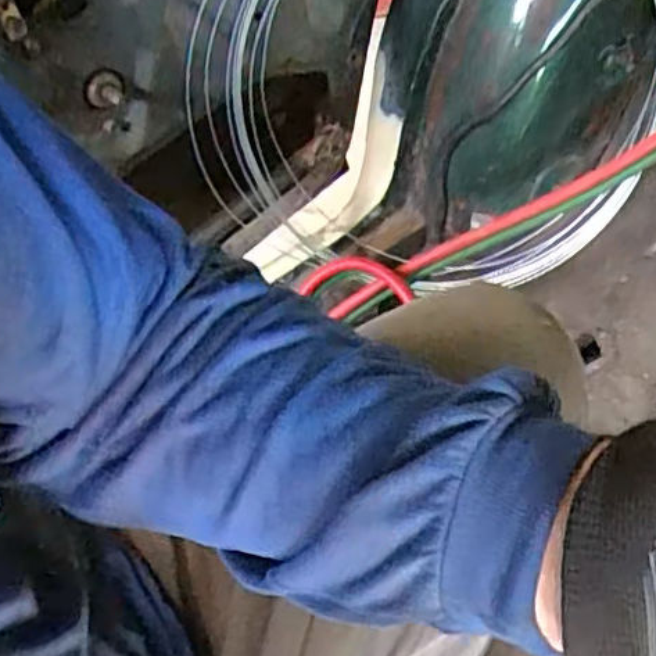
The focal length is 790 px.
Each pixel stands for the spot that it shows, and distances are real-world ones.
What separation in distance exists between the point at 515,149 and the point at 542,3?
160 millimetres

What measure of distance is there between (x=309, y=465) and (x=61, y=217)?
0.435ft

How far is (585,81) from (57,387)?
72.5 centimetres

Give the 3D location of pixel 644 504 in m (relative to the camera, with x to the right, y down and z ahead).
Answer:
(0.085, 0.047, 0.203)

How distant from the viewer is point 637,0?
2.585ft

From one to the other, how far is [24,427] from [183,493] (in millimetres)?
72

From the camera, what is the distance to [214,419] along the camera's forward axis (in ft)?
1.05

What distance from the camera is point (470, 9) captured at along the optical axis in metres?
0.90

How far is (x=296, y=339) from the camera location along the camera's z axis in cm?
32.7

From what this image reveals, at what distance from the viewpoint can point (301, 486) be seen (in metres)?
0.30

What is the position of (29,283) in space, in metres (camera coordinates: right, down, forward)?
(-0.105, -0.017, 0.307)

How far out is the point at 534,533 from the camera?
0.24 m

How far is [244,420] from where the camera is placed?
1.036 feet

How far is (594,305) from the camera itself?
901 mm

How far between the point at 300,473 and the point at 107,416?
93mm

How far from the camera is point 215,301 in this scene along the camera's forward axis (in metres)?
0.34

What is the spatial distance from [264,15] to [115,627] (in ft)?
2.06

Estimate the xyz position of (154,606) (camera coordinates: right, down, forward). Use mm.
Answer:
(-82, 137, 417)
